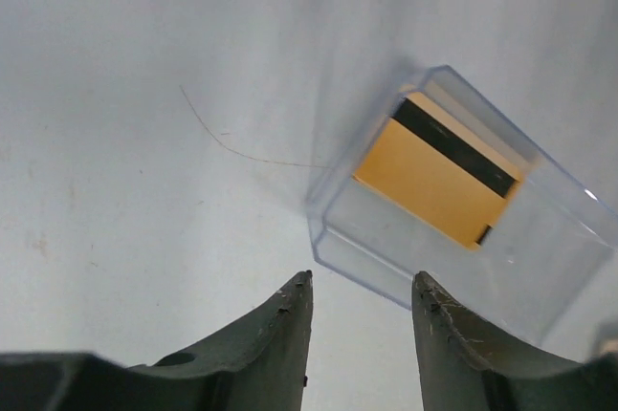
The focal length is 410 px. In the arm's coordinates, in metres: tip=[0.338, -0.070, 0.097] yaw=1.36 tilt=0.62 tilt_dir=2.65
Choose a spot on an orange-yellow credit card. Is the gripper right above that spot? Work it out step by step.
Orange-yellow credit card: at (431, 166)
Where the gripper would land: (331, 221)
Gap right in the image ≈ 0.055 m
Gap up in the image ≈ 0.030 m
Image right, in the arm's axes = (cos(yaw), sin(yaw)) = (cos(1.36), sin(1.36)) = (0.209, 0.978)
Image up, in the arm's axes = (-sin(yaw), cos(yaw)) = (-0.978, 0.209)
Move = gap right × image right + gap up × image up = 0.055 × (0.209, 0.978) + 0.030 × (-0.978, 0.209) = (-0.018, 0.060) m
Goal = tip + move = (0.338, -0.070) + (-0.018, 0.060) = (0.320, -0.010) m
Length of the move = √((-0.018)² + 0.060²) = 0.063 m
Lined up (within 0.02 m)? 0.063 ≥ 0.02, so no
